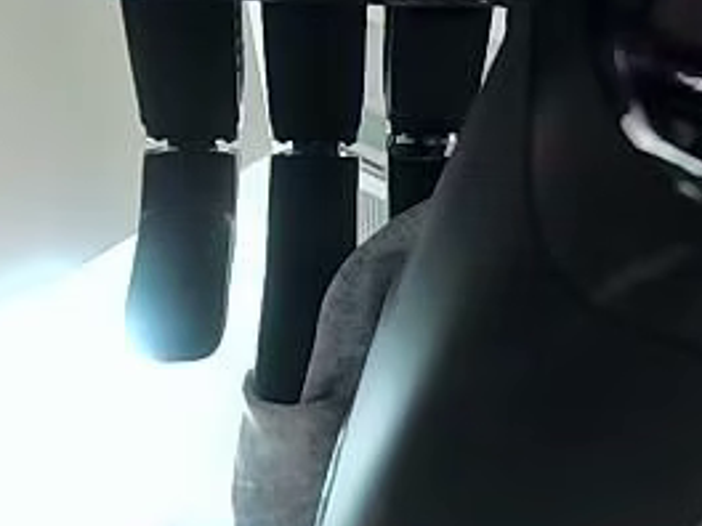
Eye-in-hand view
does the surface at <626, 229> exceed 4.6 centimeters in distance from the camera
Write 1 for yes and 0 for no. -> 1
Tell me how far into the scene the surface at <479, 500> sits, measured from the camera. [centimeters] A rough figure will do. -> 8
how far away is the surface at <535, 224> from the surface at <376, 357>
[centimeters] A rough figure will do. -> 3
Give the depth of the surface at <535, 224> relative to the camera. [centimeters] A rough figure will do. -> 6
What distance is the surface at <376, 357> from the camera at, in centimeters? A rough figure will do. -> 9
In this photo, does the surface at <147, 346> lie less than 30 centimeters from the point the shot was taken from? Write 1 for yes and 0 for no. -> 1
